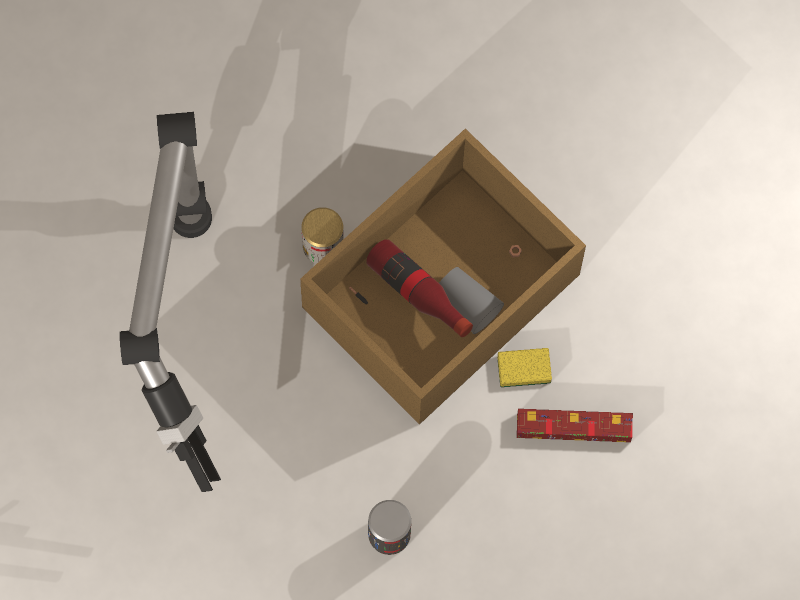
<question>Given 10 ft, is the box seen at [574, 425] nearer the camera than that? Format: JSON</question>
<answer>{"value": false}</answer>
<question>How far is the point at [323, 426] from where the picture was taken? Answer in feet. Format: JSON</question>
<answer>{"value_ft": 18.1}</answer>
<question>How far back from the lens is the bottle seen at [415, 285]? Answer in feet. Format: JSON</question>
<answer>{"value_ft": 18.1}</answer>
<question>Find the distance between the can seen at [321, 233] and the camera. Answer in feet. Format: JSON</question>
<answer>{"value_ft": 18.1}</answer>
